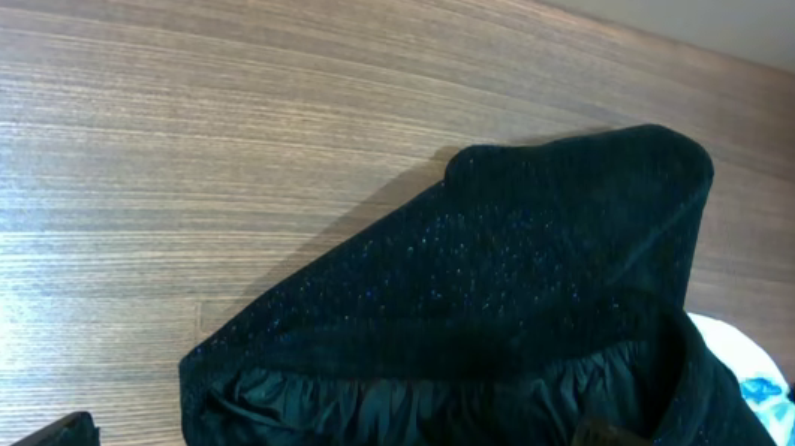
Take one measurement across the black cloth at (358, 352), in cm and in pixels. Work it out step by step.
True size ≈ 31.8 cm
Edge pixels: (180, 369), (688, 321)
Size in the image = sqrt((688 - 180)^2 + (369 - 321)^2) = 510 px
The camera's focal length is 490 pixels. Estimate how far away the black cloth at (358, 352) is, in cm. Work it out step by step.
Depth = focal length * true size / size in the image = 490 * 31.8 / 510 = 30.6 cm
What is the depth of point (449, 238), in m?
0.338
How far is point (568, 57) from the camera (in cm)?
45.1
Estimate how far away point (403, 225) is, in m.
0.337
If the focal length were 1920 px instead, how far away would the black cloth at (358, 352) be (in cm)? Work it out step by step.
Depth = focal length * true size / size in the image = 1920 * 31.8 / 510 = 119.7 cm
